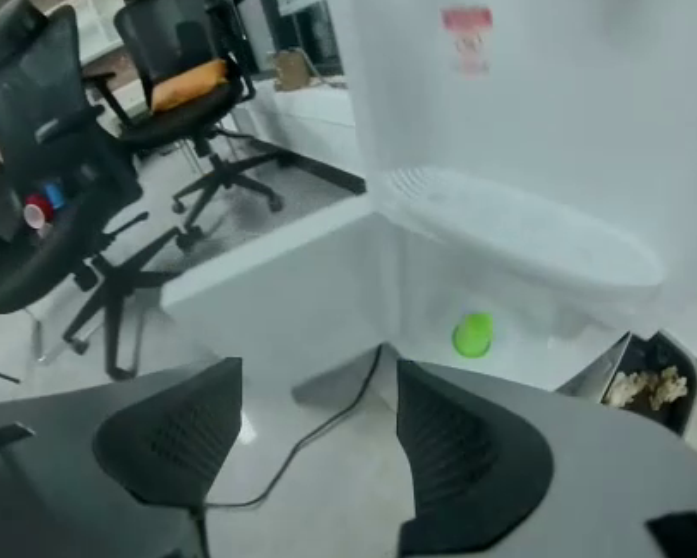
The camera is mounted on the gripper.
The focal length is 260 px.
Q1. what depth is point (237, 93) at
A1. ~66.9 cm

Q2. How far do you reckon point (299, 43) is from point (294, 256)?
A2. ~147.9 cm

Q3. quick q: point (299, 43) under 50 cm from the cam? Yes or no?
A3. No

Q4. is point (261, 131) nearer to camera compared to point (294, 256)
Yes or no?
A4. No

